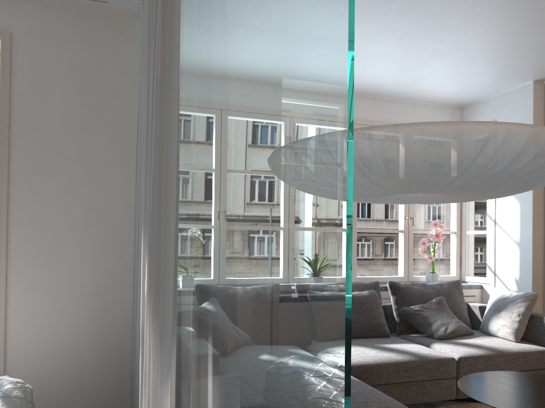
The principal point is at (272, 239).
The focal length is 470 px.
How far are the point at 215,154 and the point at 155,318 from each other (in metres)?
0.61

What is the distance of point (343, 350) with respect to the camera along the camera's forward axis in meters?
0.58

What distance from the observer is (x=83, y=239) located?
3.14 metres

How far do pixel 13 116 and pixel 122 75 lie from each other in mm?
747

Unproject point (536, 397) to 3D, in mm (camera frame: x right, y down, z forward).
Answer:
(1292, 777, 2307)

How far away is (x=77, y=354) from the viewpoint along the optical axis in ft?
10.2

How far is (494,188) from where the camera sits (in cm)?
201

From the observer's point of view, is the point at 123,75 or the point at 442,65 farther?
the point at 442,65

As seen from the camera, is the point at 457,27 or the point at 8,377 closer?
the point at 8,377

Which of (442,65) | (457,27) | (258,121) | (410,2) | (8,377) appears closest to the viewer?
(258,121)

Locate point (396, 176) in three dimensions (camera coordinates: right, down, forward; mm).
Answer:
(490, -251, 1865)

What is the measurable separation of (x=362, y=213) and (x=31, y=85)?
5168 cm

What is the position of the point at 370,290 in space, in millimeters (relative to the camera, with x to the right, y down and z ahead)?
(870, 453, 4171)

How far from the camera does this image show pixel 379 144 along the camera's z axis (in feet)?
5.67

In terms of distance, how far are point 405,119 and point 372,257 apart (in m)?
48.7

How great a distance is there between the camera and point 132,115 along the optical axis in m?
3.25

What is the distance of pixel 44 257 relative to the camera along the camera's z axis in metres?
3.06

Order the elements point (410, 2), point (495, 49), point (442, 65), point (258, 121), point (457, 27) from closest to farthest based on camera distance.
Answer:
point (258, 121), point (410, 2), point (457, 27), point (495, 49), point (442, 65)

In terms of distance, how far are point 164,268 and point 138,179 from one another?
130cm

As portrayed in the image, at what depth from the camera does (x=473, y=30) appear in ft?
11.2

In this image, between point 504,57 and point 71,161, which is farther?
point 504,57

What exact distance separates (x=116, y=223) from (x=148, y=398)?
6.17 ft

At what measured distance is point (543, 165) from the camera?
1813 mm
